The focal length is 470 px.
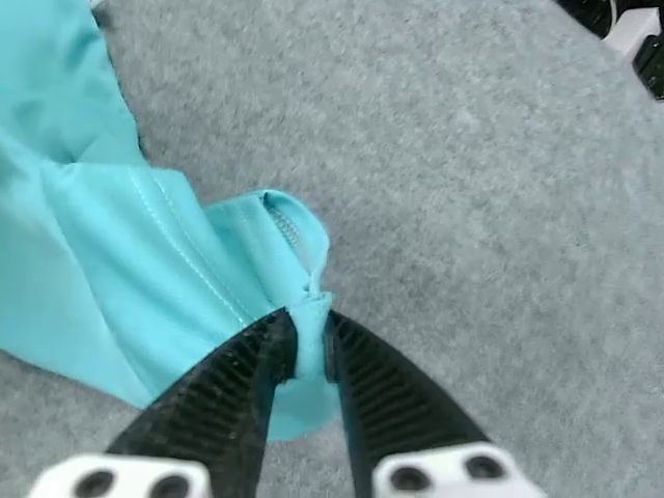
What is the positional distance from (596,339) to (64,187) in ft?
1.097

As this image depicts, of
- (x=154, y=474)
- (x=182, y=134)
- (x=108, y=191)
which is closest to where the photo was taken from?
(x=154, y=474)

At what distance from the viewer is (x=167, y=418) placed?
8.9cm

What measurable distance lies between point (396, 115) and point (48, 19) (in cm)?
19.8

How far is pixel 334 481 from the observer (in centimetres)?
28.5

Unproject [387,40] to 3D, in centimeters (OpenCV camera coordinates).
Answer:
(3.8, -12.4, 29.1)

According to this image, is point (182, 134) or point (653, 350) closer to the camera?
point (182, 134)

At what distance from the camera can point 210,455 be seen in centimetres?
8.1

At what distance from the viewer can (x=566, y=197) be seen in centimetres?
31.4

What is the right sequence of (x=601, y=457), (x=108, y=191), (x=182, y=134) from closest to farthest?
(x=108, y=191), (x=182, y=134), (x=601, y=457)

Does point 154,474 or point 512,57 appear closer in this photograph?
point 154,474

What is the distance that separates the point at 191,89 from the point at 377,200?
0.127 meters

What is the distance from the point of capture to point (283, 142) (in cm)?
28.0

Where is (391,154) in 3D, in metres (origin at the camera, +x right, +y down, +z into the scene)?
(0.041, -0.055, 0.293)

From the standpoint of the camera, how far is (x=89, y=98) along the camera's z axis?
238mm

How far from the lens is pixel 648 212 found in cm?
32.7

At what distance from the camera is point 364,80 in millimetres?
288

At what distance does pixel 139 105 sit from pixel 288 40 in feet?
0.309

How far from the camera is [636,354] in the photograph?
33.4 cm

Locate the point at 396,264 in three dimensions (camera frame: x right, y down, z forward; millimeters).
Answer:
(44, 13, 296)

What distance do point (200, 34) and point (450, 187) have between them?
0.176 meters

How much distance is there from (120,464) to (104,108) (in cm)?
21.0
